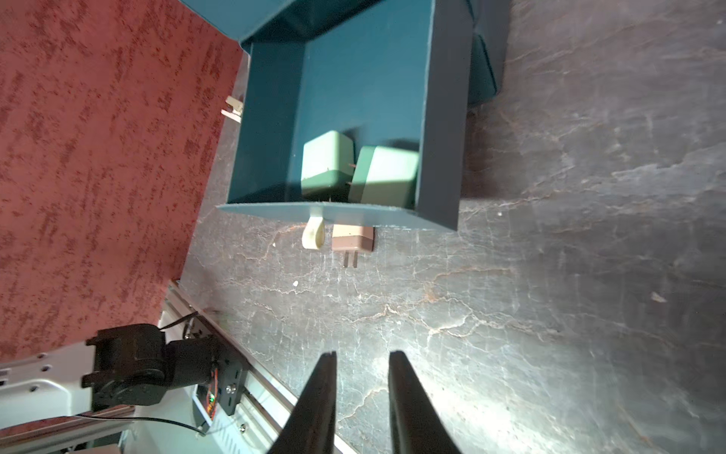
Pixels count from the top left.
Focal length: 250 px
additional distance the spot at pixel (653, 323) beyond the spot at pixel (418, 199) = 1.5 inches
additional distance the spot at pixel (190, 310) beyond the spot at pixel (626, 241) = 14.5 inches
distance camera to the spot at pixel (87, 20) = 19.2 inches
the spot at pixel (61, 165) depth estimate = 18.9 inches
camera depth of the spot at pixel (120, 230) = 21.8 inches
